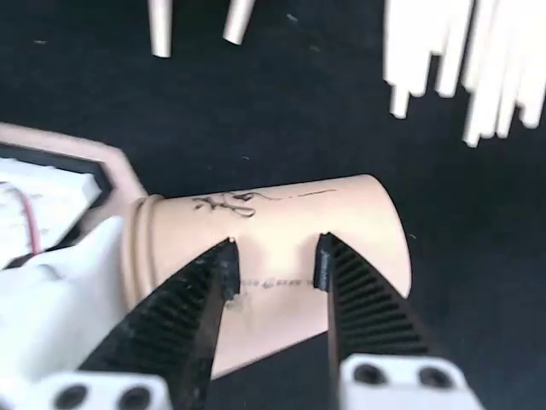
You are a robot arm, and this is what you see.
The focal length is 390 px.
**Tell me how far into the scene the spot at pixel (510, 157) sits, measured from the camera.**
16.6 cm

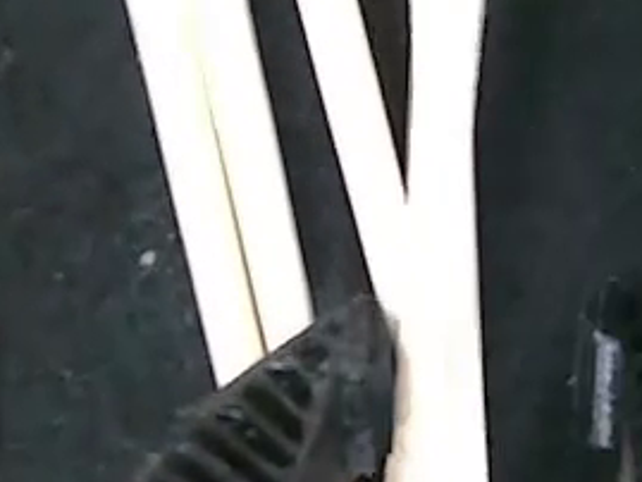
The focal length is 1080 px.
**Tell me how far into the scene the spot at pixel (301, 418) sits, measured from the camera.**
10.8 cm

